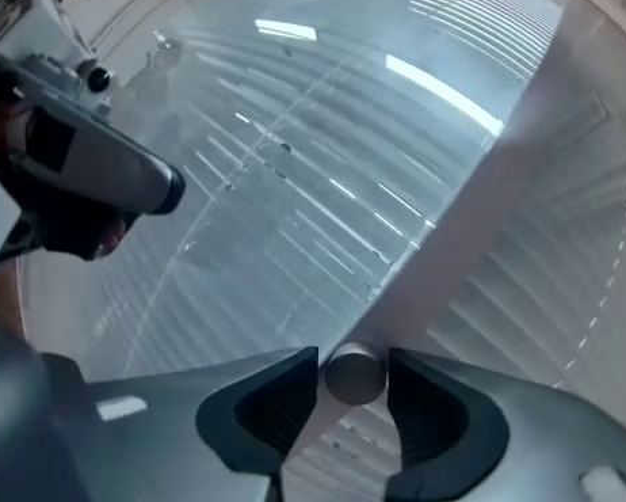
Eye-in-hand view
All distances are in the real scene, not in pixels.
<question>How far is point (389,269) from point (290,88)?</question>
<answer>19.5 centimeters</answer>
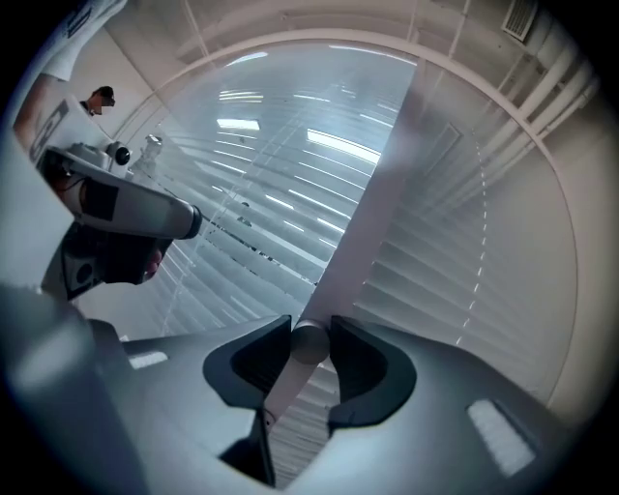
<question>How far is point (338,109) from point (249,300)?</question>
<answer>32.8 centimeters</answer>
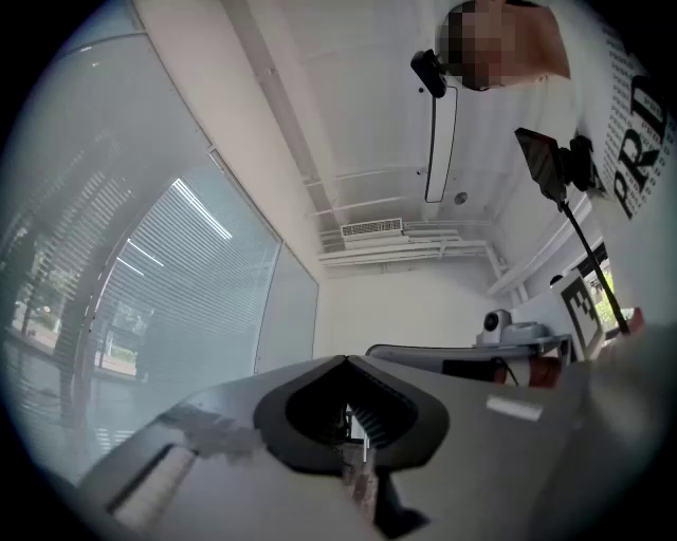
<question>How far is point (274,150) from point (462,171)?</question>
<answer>263.4 centimeters</answer>
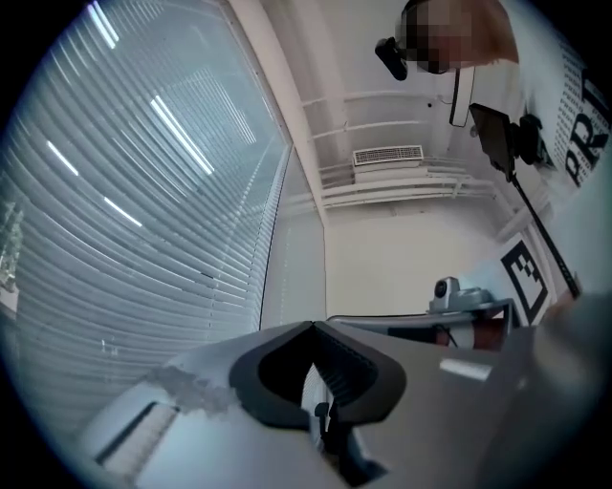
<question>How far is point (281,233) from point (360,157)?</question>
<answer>155.1 centimeters</answer>
